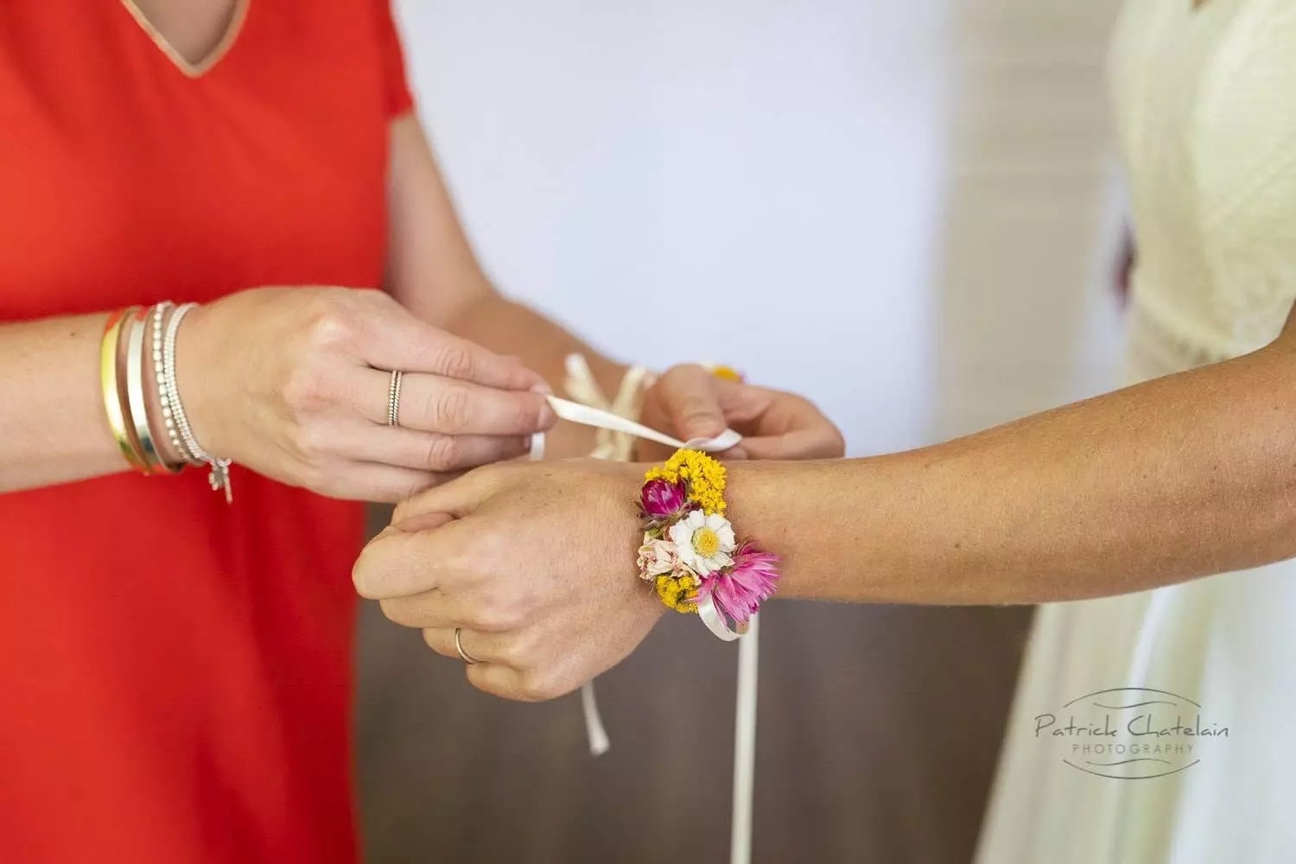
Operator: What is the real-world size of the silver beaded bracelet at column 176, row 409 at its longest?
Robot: 7.0 centimeters.
